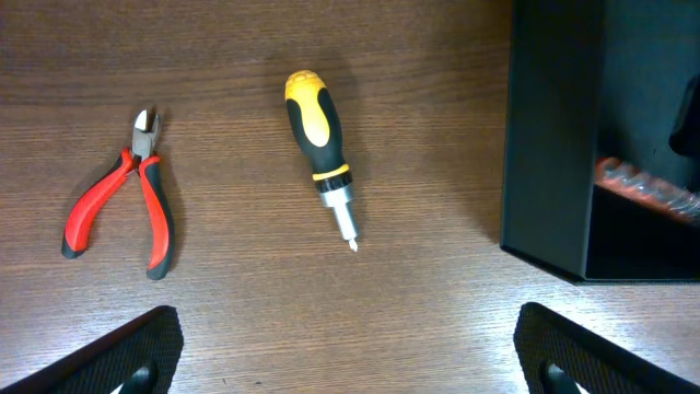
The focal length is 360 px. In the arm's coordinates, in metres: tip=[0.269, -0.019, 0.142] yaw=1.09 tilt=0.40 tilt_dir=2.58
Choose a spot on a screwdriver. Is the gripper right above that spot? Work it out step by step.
Screwdriver: at (314, 119)
Spot straight below the gripper: (342, 235)
Error right in the picture: about -0.018 m
Error up in the picture: about 0.073 m
Picture right, in the arm's axes = (cos(yaw), sin(yaw)) = (cos(1.09), sin(1.09)) = (0.462, 0.887)
Picture up, in the arm's axes = (-sin(yaw), cos(yaw)) = (-0.887, 0.462)
Move = error right * picture right + error up * picture up = -0.018 * (0.462, 0.887) + 0.073 * (-0.887, 0.462) = (-0.073, 0.018) m
Goal = tip + move = (0.269, -0.019) + (-0.073, 0.018) = (0.196, -0.001) m
Distance to move = sqrt((-0.073)^2 + 0.018^2) = 0.075 m
Lined up (within 0.02 m)? 0.075 >= 0.02, so no
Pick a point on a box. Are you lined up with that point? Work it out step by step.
Box: at (570, 70)
Spot straight below the gripper: (342, 235)
Error right in the picture: about 0.119 m
Error up in the picture: about 0.096 m
Picture right, in the arm's axes = (cos(yaw), sin(yaw)) = (cos(1.09), sin(1.09)) = (0.462, 0.887)
Picture up, in the arm's axes = (-sin(yaw), cos(yaw)) = (-0.887, 0.462)
Move = error right * picture right + error up * picture up = 0.119 * (0.462, 0.887) + 0.096 * (-0.887, 0.462) = (-0.030, 0.150) m
Goal = tip + move = (0.269, -0.019) + (-0.030, 0.150) = (0.239, 0.131) m
Distance to move = sqrt((-0.030)^2 + 0.150^2) = 0.153 m
Lined up (within 0.02 m)? 0.153 >= 0.02, so no
